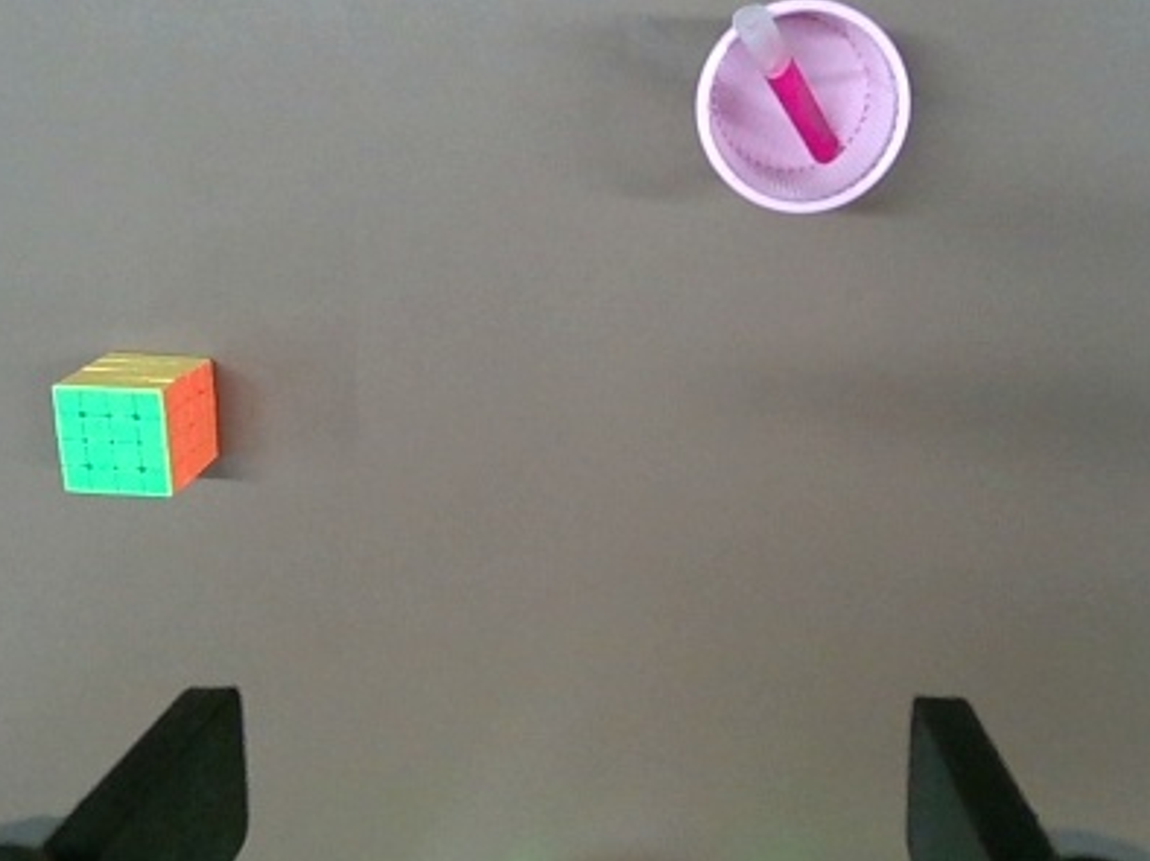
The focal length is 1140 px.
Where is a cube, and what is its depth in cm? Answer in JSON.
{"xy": [135, 418], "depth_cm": 57.3}
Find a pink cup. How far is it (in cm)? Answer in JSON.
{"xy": [856, 89], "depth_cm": 55.9}
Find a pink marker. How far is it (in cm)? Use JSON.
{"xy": [760, 33], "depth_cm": 46.0}
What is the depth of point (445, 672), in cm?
66.8
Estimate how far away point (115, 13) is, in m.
0.577
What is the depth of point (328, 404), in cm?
62.7
